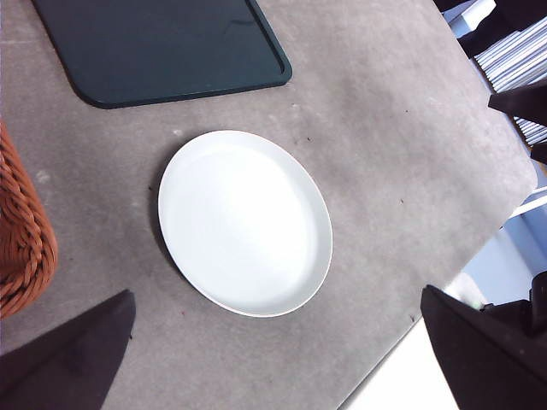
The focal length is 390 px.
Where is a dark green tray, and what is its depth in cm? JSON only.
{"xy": [162, 47], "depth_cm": 40.3}
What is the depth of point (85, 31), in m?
0.358
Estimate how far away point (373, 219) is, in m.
0.495
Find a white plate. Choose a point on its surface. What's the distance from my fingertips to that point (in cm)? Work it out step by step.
Where the fingertips would meet: pixel (283, 298), depth ≈ 12.3 cm
White plate: pixel (244, 219), depth ≈ 37.9 cm
Forward = object depth - fingertip depth = 37.9 - 12.3 = 25.6 cm
Right of the fingertips ≈ -3.5 cm
Down from the fingertips ≈ -1.5 cm
Straight-line distance = √(forward² + right² + down²) = √(25.6² + (-3.5)² + (-1.5)²) = 25.9 cm
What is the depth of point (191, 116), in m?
0.396
